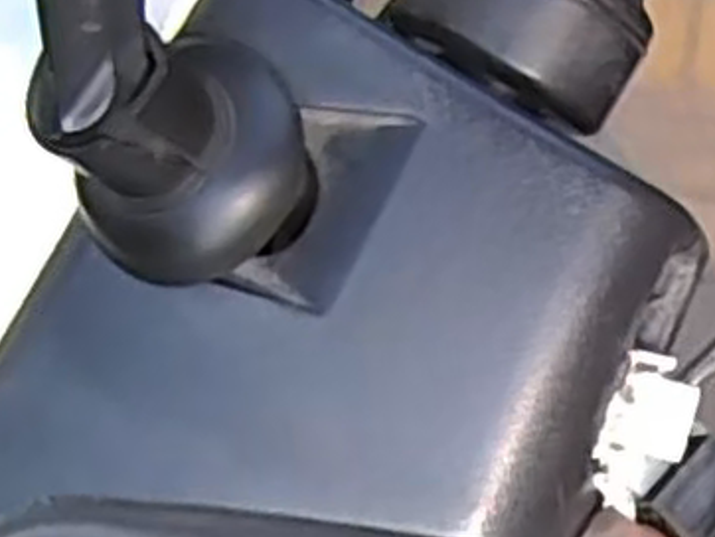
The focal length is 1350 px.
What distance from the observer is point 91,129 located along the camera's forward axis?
0.185 meters

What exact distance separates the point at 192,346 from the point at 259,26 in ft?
0.170

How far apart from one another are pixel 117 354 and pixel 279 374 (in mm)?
26

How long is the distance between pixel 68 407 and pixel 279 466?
3.5 centimetres

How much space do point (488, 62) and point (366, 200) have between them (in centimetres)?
3.9

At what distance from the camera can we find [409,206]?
0.214 m

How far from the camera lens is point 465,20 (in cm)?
23.3

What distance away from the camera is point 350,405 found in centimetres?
21.4

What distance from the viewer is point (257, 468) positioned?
0.213 meters

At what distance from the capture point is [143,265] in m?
0.209

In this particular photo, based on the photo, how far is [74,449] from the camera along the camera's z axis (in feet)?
0.708

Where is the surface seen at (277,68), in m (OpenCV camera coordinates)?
(-0.013, -0.032, 0.213)

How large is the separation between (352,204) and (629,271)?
0.046 m

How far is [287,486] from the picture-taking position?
0.212 metres

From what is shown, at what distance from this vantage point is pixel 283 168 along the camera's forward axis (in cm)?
21.1

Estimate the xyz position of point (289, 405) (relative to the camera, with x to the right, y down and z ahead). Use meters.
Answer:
(-0.011, 0.021, 0.214)

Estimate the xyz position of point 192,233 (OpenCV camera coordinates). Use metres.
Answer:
(-0.025, -0.005, 0.207)

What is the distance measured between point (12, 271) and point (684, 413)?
0.376 ft
